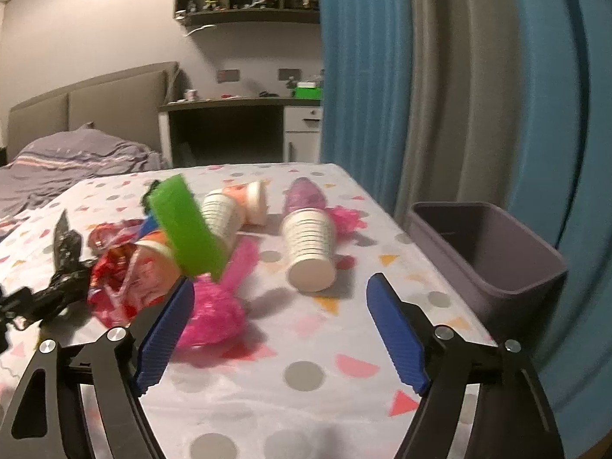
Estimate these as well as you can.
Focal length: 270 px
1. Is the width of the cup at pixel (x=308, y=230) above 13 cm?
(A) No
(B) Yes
(A)
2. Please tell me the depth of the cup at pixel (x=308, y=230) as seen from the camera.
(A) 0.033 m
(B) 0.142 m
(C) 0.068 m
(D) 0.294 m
(D)
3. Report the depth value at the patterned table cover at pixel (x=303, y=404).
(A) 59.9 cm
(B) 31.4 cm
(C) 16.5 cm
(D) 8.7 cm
(C)
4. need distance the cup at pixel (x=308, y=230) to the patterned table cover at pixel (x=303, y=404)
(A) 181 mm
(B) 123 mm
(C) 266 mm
(A)
